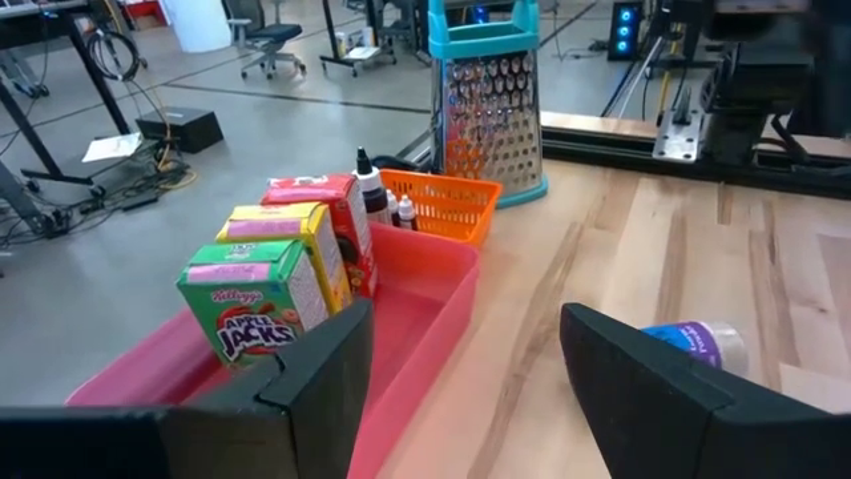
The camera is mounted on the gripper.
Prompt: how much up/down does the arm need to go, in the gripper's own frame, to face the red tray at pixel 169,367 straight on
Roughly is fine. Answer in a sentence.
Response: Measured in the wrist cam image, the red tray's vertical distance from the end effector's aim line is 6 inches down.

Prompt: What about the red box at pixel 333,190, within 5 inches of the jaw tips? (Y/N)
Response: N.

Prompt: Would the hand remain short of the small bottle at pixel 406,205 following a 20 inches forward move along its axis? (Y/N)
Response: N.

Prompt: Relative to the TCP, is the green box at pixel 246,284 off to the right? (Y/N)
Response: N.

Prompt: How far is the green box at pixel 246,284 beyond where the jaws currently end, along the gripper axis? Roughly is fine. Answer in a sentence.
Response: In the pointing direction, the distance still to close between the jaws and the green box at pixel 246,284 is 6 inches.

Prompt: By how much, and which way, is the red tray off to the side of the gripper? Roughly is fine. Answer in a sentence.
Response: In the left-right direction, the red tray is displaced from the claw by 8 inches left.

Prompt: Compute the distance along the gripper's forward axis from the finger tips to the yellow box at pixel 294,221. Roughly is fine. Answer in a sentence.
Response: Ignoring sideways offset, the yellow box at pixel 294,221 is ahead of the fingertips along the tool axis by 8 inches.

Prompt: Left or right of the gripper: the yellow box at pixel 294,221? Answer in a sentence.
Response: To bring the tool in line with the yellow box at pixel 294,221, nudge it left.

